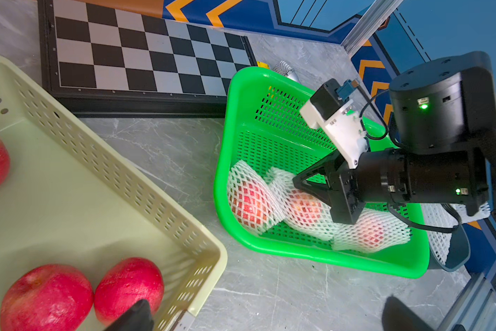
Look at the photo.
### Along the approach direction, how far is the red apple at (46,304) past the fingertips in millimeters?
64

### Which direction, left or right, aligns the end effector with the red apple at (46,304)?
left

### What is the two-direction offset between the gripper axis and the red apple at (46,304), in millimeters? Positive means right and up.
(-179, -85)

